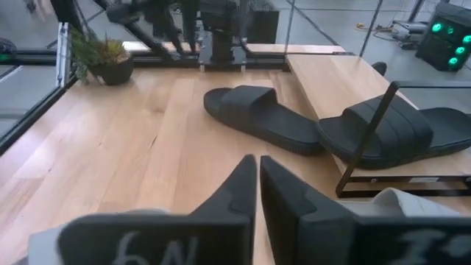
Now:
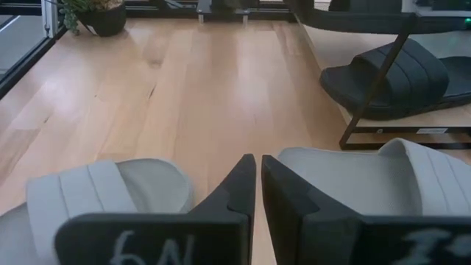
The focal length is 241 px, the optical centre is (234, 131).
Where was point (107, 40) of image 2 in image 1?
[113, 89]
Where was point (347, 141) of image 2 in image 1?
[343, 189]
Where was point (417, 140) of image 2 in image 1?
[411, 189]
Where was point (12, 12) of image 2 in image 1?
[29, 64]
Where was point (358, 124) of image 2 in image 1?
[352, 174]
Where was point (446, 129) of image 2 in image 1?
[437, 178]
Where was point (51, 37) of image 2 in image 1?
[62, 86]
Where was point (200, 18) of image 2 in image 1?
[201, 68]
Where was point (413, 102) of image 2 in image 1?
[402, 153]
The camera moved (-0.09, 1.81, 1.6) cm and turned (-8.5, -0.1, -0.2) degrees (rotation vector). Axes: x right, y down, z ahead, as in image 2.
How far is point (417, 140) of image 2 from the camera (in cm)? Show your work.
Same point in image 1: (411, 189)
Lens distortion: small
Without the rotation = (411, 189) rotated by (8.5, 0.1, 0.2) degrees = (407, 153)
Disparity in y = 153 - 140 = 13 px
Pixels from centre = 153 - 131 = 22 px
Depth = (focal length · move down - pixels from centre · move ahead) / disparity = (241 · 1.81 - 22 · 1.6) / 13 = (436.21 - 35.2) / 13 = 401.01 / 13 = 30.8 cm
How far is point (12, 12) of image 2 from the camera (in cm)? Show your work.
Same point in image 1: (29, 64)
Lens distortion: small
Without the rotation = (29, 64) rotated by (8.5, 0.1, 0.2) degrees = (19, 23)
Disparity in y = 23 - 12 = 11 px
Pixels from centre = 23 - 131 = -108 px
Depth = (focal length · move down - pixels from centre · move ahead) / disparity = (241 · 1.81 - (-108) · 1.6) / 11 = (436.21 - (-172.8)) / 11 = 609.01 / 11 = 55.4 cm
